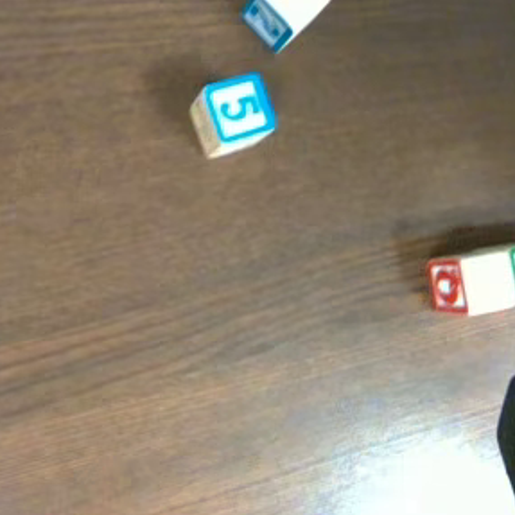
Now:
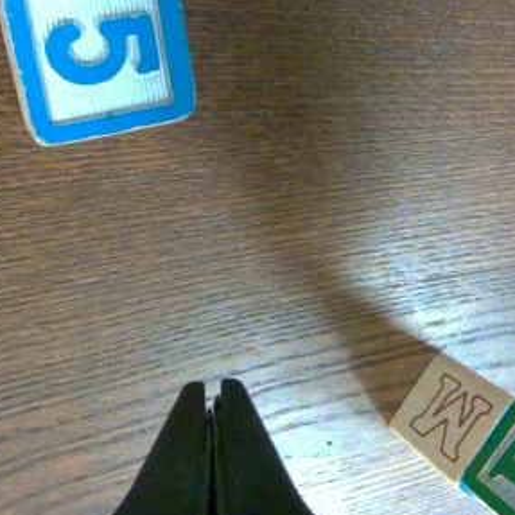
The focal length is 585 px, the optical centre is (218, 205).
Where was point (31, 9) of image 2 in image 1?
[214, 99]
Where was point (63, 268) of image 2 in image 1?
[229, 218]
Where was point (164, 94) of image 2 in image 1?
[264, 122]
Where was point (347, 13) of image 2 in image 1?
[334, 92]
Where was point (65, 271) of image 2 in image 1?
[230, 220]
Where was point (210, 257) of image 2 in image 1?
[295, 210]
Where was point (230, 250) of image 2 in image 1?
[303, 206]
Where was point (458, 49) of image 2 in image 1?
[394, 99]
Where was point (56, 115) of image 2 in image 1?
[227, 134]
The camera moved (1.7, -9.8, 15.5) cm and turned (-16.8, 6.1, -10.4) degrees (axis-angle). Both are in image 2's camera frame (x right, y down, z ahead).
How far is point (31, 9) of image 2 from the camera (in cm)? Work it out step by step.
Same point in image 1: (214, 99)
Lens distortion: small
With the camera's turn undone = (214, 99) rotated by (16.8, -6.1, 10.4) degrees = (186, -99)
Shift in x = 186 - 31 = 155 px
Pixels from centre = 186 - 218 = -32 px
Depth = (focal length * move right - pixels from centre * move ahead) / shift = (585 * 1.7 - (-32) * 15.5) / 155 = (994.5 - (-496)) / 155 = 1490.5 / 155 = 9.6 cm
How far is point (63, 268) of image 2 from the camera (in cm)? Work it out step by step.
Same point in image 1: (229, 218)
Lens distortion: small
With the camera's turn undone = (229, 218) rotated by (16.8, -6.1, 10.4) degrees = (179, 39)
Shift in y = 39 - 268 = -229 px
Pixels from centre = 39 - 205 = -166 px
Depth = (focal length * move down - pixels from centre * move ahead) / shift = (585 * (-9.8) - (-166) * 15.5) / (-229) = (-5733 - (-2573)) / (-229) = -3160 / (-229) = 13.8 cm
